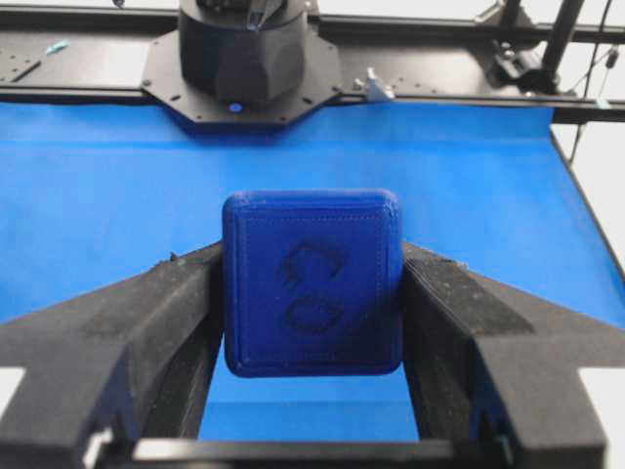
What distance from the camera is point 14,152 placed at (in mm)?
560

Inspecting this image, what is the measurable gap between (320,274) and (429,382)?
0.032m

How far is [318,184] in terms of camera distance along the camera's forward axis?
0.556 m

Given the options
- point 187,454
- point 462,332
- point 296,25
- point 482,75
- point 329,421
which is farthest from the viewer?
point 482,75

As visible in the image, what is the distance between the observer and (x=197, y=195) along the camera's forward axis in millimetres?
535

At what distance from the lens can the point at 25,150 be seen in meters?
0.562

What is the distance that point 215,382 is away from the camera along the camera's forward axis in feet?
1.363

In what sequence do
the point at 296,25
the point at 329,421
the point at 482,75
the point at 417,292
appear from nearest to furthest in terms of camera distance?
the point at 417,292
the point at 329,421
the point at 296,25
the point at 482,75

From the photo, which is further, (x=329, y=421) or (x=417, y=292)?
(x=329, y=421)

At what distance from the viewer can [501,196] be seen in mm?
559

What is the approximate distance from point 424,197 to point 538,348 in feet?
1.544

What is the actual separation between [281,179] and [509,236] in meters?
0.203

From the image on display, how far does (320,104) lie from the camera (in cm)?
60.1

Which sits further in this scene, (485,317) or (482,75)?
(482,75)

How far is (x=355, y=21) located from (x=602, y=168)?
323mm

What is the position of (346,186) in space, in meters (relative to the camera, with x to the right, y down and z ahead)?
(0.040, -0.040, 0.558)

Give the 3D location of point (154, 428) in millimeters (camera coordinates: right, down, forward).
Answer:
(-29, 39, 122)

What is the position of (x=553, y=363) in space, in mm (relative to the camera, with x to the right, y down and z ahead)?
(36, 19, 88)

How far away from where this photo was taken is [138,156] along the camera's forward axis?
564 millimetres

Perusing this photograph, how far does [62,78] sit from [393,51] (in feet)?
1.199

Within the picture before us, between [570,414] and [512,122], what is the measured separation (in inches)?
22.78

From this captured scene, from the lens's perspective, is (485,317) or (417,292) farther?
(417,292)

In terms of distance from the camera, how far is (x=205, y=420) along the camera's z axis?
396mm
